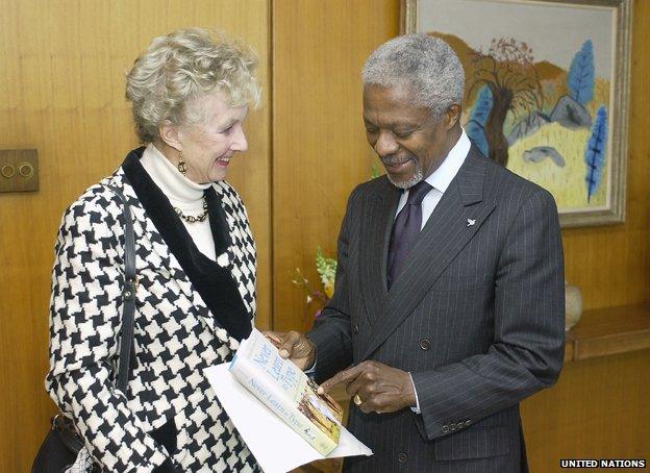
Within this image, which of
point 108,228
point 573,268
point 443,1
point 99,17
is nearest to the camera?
point 108,228

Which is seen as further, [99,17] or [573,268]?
[573,268]

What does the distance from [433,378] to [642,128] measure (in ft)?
8.34

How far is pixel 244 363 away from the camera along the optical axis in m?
1.75

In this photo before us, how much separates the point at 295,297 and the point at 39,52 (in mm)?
1266

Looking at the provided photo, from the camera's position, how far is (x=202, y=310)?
77.2 inches

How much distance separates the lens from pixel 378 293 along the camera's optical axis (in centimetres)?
204

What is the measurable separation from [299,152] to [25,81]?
1.00 m

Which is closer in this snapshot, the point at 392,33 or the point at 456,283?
the point at 456,283

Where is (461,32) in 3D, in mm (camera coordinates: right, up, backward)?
(546, 811, -3311)

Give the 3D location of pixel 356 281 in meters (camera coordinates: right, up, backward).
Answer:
(0.08, -0.12, -2.15)

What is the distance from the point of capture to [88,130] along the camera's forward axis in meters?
2.69

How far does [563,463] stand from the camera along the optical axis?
4.04m

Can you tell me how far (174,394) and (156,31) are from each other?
4.38 feet

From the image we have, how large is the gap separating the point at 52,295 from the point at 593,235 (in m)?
2.76

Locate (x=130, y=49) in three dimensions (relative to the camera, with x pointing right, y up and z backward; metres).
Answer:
(-0.64, 0.61, -2.72)

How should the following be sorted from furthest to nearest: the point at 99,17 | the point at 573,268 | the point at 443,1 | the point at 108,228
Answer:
the point at 573,268
the point at 443,1
the point at 99,17
the point at 108,228

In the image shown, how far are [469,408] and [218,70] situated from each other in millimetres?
1005

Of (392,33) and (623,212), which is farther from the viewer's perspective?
(623,212)

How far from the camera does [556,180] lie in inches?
146

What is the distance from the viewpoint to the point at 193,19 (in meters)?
2.81

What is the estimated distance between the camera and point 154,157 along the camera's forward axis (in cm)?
208

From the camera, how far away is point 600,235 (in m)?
3.90
